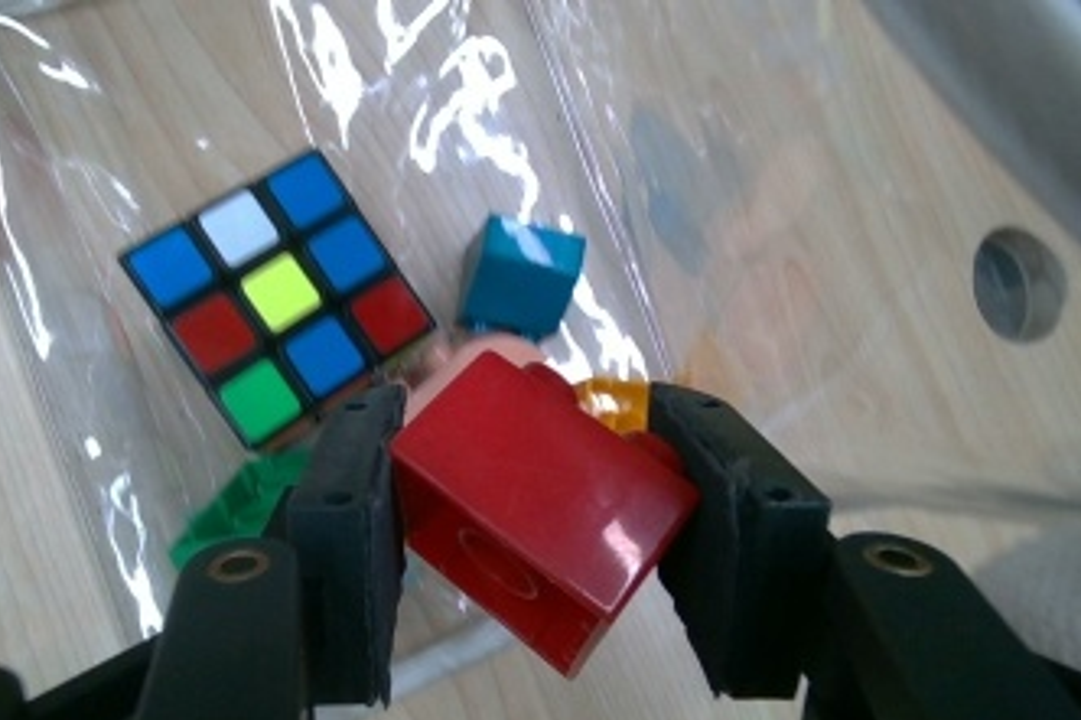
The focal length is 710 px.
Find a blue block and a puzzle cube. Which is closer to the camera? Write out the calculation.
Blue block: at (519, 278), depth ~ 21.6 cm
Puzzle cube: at (275, 294), depth ~ 16.9 cm
Comparison: 16.9 < 21.6
Closer: puzzle cube
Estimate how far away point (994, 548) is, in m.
0.28
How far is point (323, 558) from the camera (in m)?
0.07
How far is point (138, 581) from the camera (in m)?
0.21
